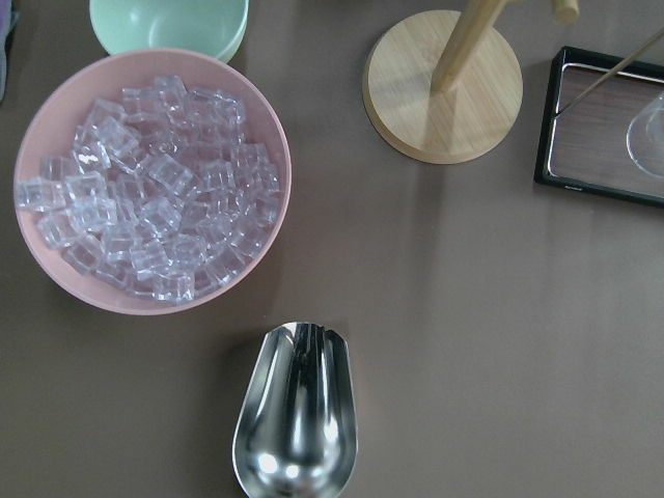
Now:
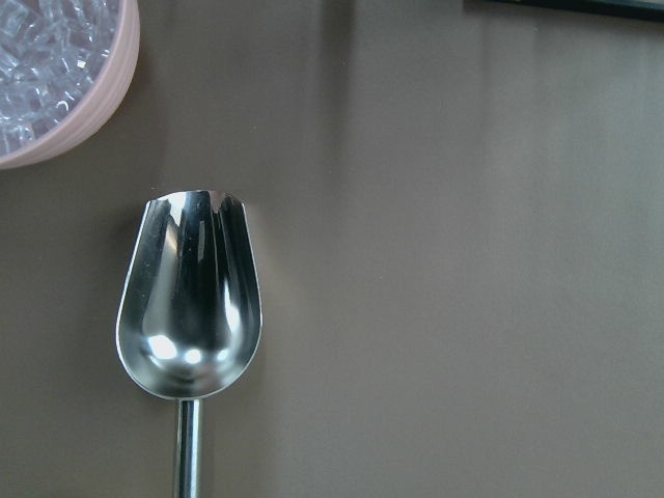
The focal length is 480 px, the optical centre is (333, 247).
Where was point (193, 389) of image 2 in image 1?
out of view
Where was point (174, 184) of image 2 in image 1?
[283, 314]
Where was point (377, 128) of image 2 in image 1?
[457, 282]
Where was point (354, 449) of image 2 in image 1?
out of view
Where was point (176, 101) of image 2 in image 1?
[293, 245]
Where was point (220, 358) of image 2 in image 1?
[316, 474]
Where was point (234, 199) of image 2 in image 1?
[336, 334]
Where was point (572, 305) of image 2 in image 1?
[616, 451]
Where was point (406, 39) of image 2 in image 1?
[485, 211]
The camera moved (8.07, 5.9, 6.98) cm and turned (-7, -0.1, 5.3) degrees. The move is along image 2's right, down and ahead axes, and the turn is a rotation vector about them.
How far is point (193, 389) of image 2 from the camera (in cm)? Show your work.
Same point in image 1: out of view, so can't triangulate
Depth by eye ≈ 32.3 cm
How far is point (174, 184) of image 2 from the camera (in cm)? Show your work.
Same point in image 1: (283, 314)
Lens distortion: small
With the camera's turn undone = (283, 314) rotated by (7, 0.1, -5.3) degrees = (288, 259)
Disparity in x = 288 - 174 = 114 px
Pixels from centre = 288 - 333 = -45 px
Depth = (focal length × move right - pixels from centre × move ahead) / disparity = (480 × 8.07 - (-45) × 6.98) / 114 = (3873.6 - (-314.1)) / 114 = 4187.7 / 114 = 36.7 cm
